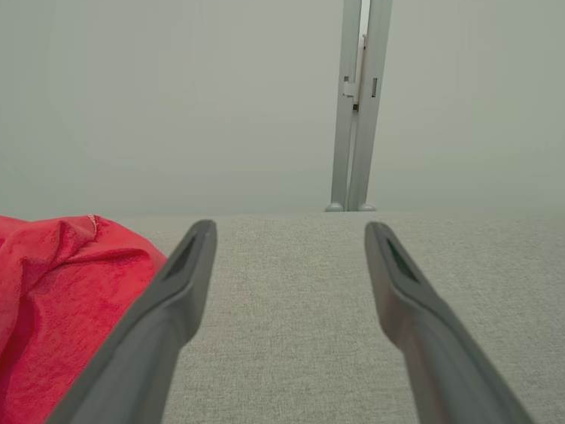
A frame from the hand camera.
<question>Give me the depth of pixel (502, 115).</question>
<answer>Pixel (502, 115) sits about 73.5 centimetres away.</answer>
<question>How long would a straight line from pixel (502, 115) to pixel (557, 18) be?</question>
<answer>I get 18.9 centimetres.</answer>
<question>How much distance separates the camera from pixel (228, 96)?</question>
<answer>69.5 centimetres, roughly.</answer>
<question>Compare the depth of pixel (549, 1) and pixel (244, 312); which is closer to the camera?</question>
<answer>That would be pixel (244, 312).</answer>
<question>Please verify whether the lens is less than 100 centimetres from pixel (30, 39).</question>
<answer>yep</answer>
